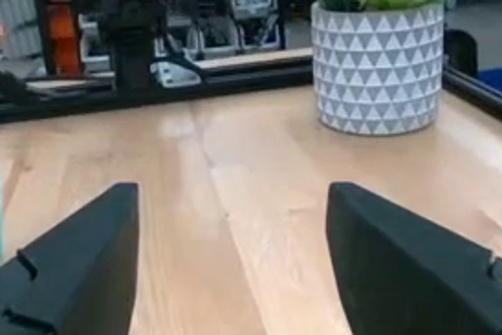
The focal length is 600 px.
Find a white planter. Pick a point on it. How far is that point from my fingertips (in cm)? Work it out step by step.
Where the fingertips would meet: pixel (231, 205), depth: about 10.9 cm
White planter: pixel (376, 46), depth: about 56.2 cm
Ahead = object depth - fingertip depth = 56.2 - 10.9 = 45.3 cm
Right of the fingertips: about 18.2 cm
Down from the fingertips: about -7.3 cm
Total distance = sqrt(ahead^2 + right^2 + down^2) = sqrt(45.3^2 + 18.2^2 + (-7.3)^2) = 49.4 cm
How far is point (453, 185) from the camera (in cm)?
48.5
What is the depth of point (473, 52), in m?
0.797
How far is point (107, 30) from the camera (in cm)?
73.9
